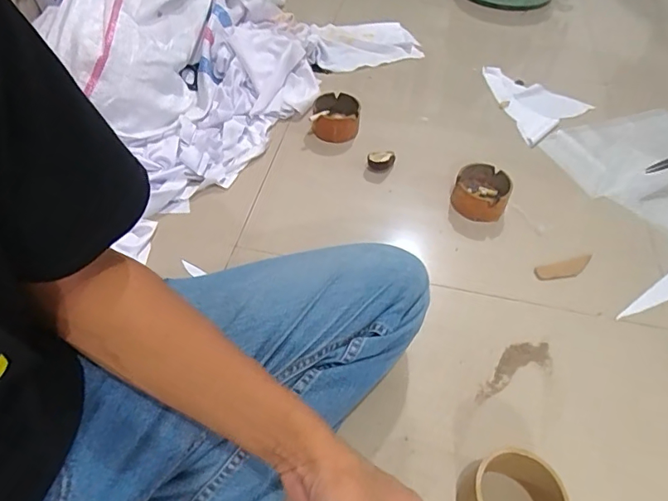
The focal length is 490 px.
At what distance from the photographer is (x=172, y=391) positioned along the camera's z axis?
382 millimetres

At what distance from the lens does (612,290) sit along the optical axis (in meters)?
0.693

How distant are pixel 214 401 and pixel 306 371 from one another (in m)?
0.120

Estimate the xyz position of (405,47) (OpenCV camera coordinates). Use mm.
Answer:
(159, -453, 1100)

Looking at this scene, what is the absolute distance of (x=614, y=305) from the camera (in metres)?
0.679

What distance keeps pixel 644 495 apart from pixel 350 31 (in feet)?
3.405

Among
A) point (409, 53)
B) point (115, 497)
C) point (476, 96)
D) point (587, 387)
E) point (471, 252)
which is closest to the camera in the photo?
point (115, 497)

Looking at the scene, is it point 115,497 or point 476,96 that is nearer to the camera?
point 115,497

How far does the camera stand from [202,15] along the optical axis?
95.3 centimetres

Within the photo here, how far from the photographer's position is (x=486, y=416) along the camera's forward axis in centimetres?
57.2

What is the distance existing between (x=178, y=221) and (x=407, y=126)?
126.6cm

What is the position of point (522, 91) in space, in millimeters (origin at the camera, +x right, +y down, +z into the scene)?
(385, -326, 1018)

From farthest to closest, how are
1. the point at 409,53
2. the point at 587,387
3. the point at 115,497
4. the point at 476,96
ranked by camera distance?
the point at 476,96 > the point at 409,53 > the point at 587,387 > the point at 115,497

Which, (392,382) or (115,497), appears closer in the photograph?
(115,497)

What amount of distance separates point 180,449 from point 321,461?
0.133 meters

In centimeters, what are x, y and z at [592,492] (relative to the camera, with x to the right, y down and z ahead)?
(26.8, 25.1, 52.6)

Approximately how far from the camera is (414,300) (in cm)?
53.3

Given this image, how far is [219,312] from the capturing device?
47.2 cm

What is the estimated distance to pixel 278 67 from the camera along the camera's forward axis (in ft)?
3.093

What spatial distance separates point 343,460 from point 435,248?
0.428 metres

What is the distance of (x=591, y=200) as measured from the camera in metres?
0.814

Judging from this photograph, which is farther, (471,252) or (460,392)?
(471,252)

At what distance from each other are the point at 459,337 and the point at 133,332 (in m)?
0.407
